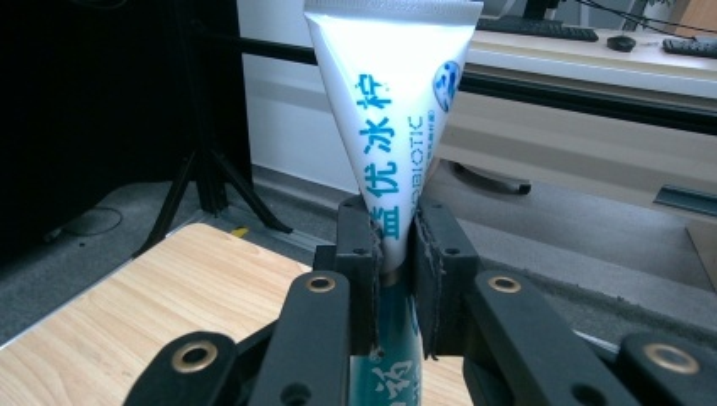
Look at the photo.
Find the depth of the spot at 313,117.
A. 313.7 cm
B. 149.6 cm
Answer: B
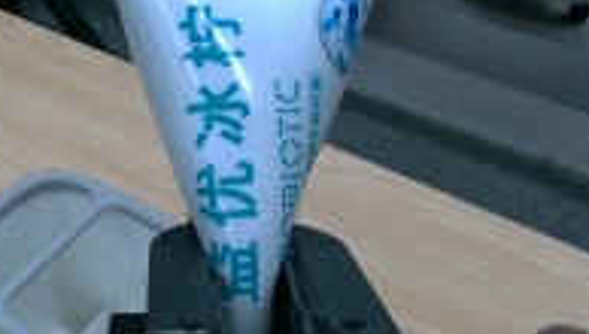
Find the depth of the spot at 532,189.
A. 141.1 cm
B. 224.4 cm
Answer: A
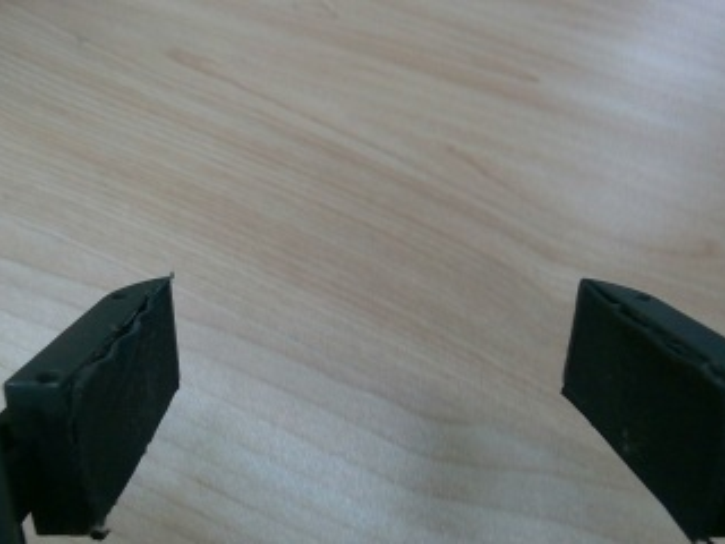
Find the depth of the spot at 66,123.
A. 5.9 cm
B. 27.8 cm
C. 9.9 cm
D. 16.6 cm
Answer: D
